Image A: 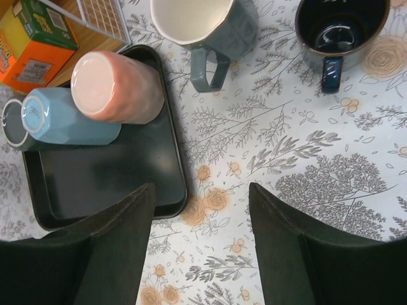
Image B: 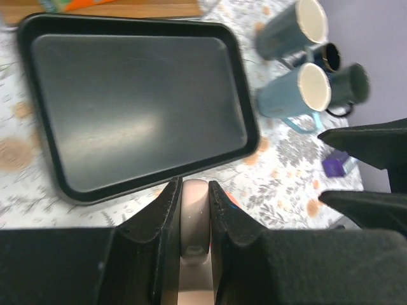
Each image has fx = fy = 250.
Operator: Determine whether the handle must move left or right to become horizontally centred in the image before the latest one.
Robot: left
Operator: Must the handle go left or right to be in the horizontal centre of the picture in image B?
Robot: left
